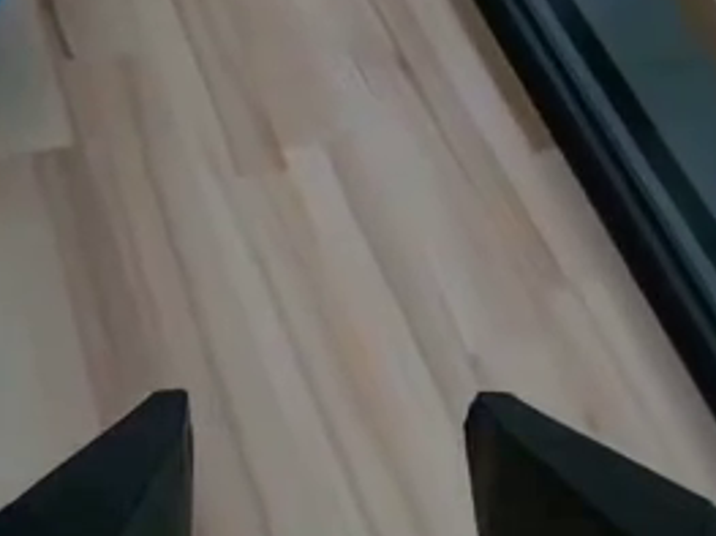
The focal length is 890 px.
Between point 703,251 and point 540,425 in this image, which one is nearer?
point 540,425

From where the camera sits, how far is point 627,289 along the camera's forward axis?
18.10 inches

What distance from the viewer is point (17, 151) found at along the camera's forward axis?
38.1 cm

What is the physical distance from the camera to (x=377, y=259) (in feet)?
1.374

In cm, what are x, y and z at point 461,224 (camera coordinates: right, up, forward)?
(4.9, 2.1, 44.6)

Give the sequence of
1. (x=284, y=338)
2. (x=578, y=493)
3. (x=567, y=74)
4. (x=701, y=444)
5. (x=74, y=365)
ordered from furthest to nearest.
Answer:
(x=567, y=74) → (x=701, y=444) → (x=284, y=338) → (x=74, y=365) → (x=578, y=493)

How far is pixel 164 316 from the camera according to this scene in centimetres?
36.7

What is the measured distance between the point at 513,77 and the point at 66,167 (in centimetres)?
25.6

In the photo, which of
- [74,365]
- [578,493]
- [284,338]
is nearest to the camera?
[578,493]

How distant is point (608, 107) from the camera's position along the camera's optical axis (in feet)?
1.642

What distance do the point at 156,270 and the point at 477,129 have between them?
7.75 inches

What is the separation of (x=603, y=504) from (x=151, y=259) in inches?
12.64

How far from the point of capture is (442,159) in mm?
463

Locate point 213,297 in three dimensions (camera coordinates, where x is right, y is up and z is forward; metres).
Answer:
(-0.063, -0.013, 0.380)

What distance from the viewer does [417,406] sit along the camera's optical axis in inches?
15.27

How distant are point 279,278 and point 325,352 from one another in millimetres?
39

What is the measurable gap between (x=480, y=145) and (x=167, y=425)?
0.402 meters

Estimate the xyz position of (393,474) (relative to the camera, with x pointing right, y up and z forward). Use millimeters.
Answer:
(13, -85, 369)

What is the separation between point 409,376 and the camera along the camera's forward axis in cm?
39.4

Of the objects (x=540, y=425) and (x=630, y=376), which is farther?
(x=630, y=376)

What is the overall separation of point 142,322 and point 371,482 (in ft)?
0.376

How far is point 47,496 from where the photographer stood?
72 millimetres
